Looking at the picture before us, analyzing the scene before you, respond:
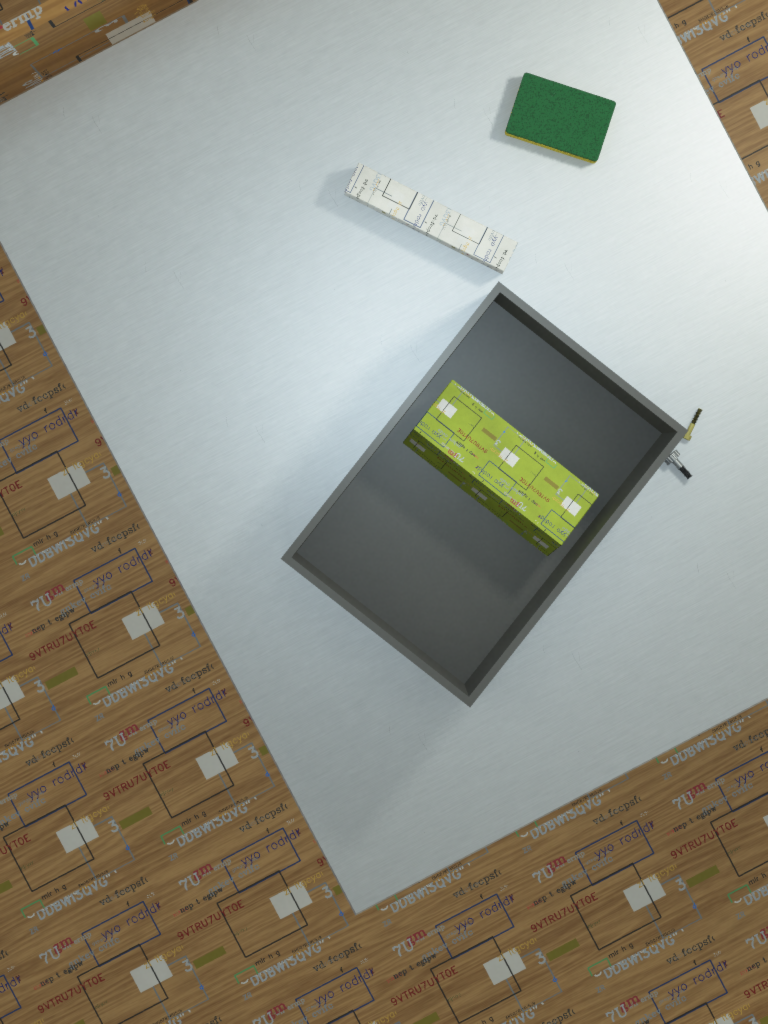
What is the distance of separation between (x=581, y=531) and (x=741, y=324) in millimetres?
298

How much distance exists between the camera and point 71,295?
3101mm

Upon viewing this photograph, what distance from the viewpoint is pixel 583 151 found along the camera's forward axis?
3068 mm

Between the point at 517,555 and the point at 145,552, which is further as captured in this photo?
the point at 145,552

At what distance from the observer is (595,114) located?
3.07 m

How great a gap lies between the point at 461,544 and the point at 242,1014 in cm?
99.9

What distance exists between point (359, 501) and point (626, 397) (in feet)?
1.09

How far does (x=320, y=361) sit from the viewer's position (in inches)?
122.13

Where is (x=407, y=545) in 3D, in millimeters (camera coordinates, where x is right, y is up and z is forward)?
(27, -38, 3103)

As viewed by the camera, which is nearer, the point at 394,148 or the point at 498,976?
the point at 394,148

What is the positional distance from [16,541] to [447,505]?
35.28 inches

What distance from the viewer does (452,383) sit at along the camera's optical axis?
3032 millimetres

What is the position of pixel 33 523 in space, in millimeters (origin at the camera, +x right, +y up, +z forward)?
(-486, -16, 3781)

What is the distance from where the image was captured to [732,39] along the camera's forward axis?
3767 mm

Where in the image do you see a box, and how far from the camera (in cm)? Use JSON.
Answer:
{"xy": [501, 468], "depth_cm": 302.2}

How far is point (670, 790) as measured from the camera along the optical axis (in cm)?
378.8

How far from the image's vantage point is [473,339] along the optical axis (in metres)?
3.10
